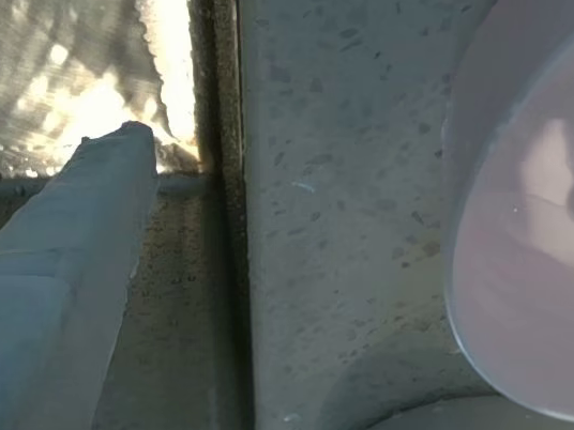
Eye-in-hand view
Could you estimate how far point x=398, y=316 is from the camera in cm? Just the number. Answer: 19.5
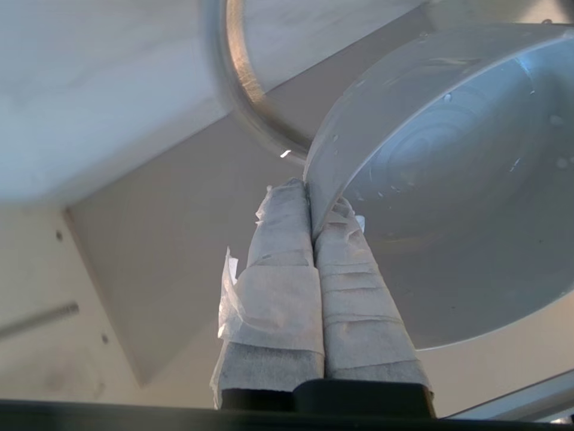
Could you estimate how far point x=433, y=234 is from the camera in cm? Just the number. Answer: 20.5
